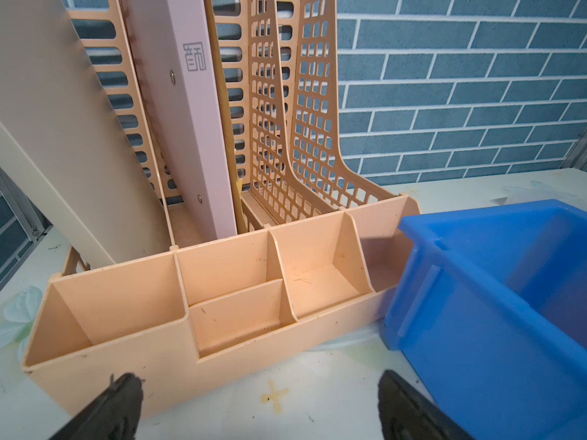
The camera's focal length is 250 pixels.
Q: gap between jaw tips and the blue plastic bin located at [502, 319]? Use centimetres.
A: about 13.4 cm
